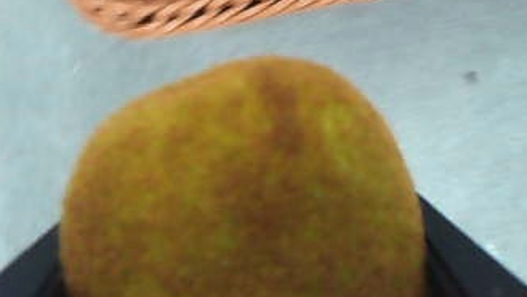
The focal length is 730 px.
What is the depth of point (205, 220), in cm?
8.6
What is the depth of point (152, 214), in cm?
8.7
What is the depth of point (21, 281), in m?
0.093
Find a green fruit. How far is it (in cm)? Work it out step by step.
Location: (245, 236)
Edge pixels: (63, 255), (423, 238)
Size in pixels = sqrt((423 - 63)**2 + (255 - 238)**2) = 360 px
Actual size ~ 4.6 cm
Depth = focal length * actual size / size in pixels = 730 * 4.6 / 360 = 9.3 cm
